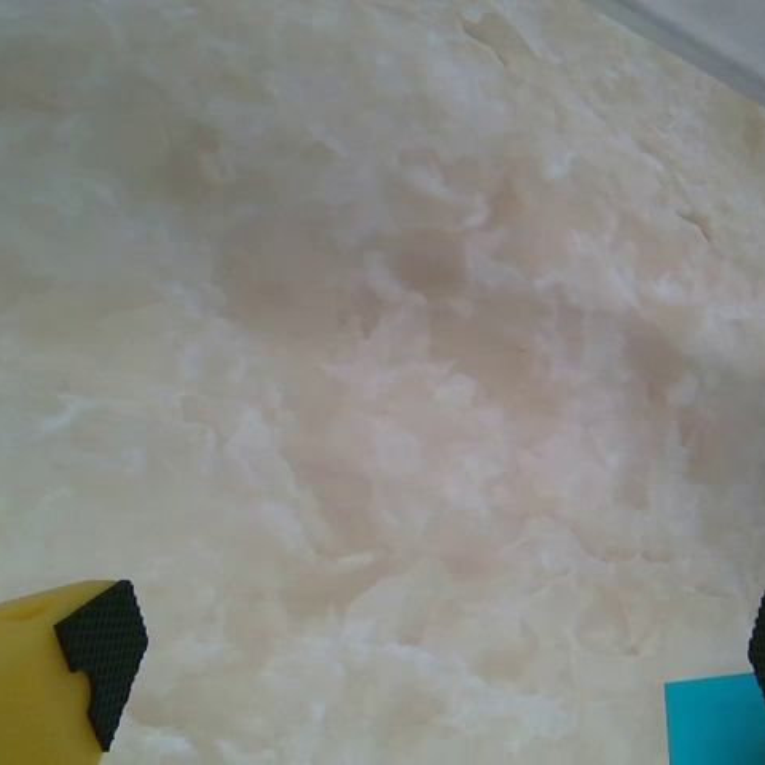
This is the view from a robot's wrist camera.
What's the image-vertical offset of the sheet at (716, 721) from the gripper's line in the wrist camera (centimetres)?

Down by 20.2 centimetres.

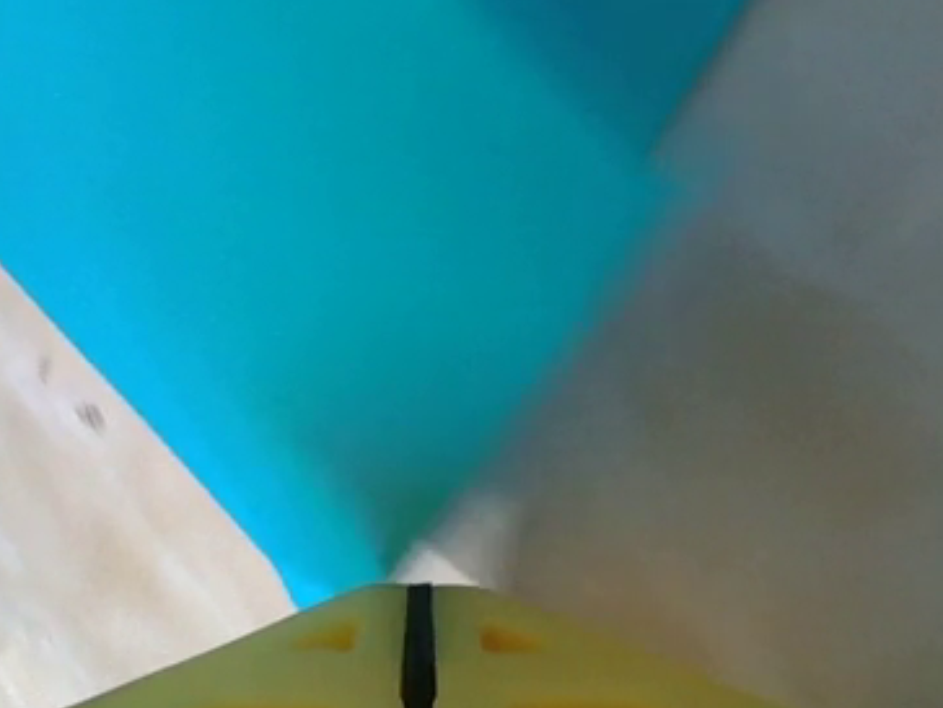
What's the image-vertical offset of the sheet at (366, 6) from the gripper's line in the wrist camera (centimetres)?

Up by 5.3 centimetres.

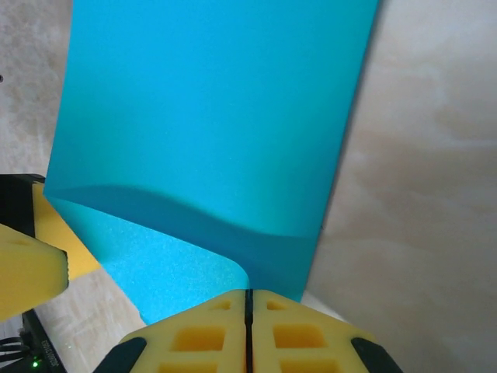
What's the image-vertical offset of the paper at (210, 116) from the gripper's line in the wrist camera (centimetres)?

Up by 4.7 centimetres.

